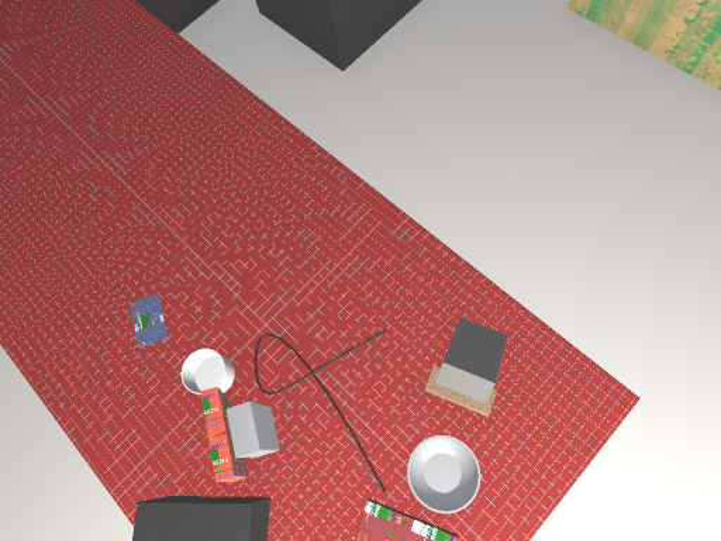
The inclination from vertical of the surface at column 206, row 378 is 90 deg.
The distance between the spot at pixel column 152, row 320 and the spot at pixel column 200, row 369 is 5.3 inches.
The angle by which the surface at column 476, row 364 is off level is 31 deg.
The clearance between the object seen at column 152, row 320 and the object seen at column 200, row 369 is 3.3 inches.
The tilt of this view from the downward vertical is 21 deg.
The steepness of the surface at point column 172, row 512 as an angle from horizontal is 0 deg.
